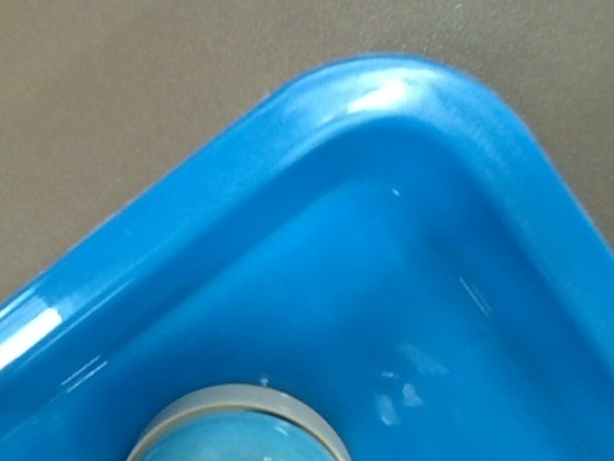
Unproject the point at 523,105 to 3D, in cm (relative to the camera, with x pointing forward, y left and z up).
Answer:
(15.8, -5.5, 3.1)

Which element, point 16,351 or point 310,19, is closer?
point 16,351

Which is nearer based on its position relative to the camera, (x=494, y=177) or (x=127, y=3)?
(x=494, y=177)

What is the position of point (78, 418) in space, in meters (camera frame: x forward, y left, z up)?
(0.153, 0.061, -0.050)

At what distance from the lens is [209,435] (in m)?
0.132

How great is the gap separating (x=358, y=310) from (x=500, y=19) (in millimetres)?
81

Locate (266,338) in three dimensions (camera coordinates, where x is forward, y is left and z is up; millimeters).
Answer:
(155, 11, -28)

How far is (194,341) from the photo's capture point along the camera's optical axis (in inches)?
6.06

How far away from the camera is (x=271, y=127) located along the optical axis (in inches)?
4.82

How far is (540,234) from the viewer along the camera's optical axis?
0.126m

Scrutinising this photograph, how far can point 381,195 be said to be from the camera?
153mm

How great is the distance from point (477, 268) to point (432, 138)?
0.039 meters

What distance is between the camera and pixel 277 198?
135 millimetres

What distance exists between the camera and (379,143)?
0.437 ft

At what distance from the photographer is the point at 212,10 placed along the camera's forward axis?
15.4cm

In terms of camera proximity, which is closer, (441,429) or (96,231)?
(96,231)

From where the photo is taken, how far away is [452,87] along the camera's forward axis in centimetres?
12.5

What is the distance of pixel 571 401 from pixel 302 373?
0.221 feet

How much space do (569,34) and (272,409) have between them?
0.391 ft

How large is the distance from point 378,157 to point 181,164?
1.77 inches

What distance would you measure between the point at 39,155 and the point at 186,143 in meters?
0.039
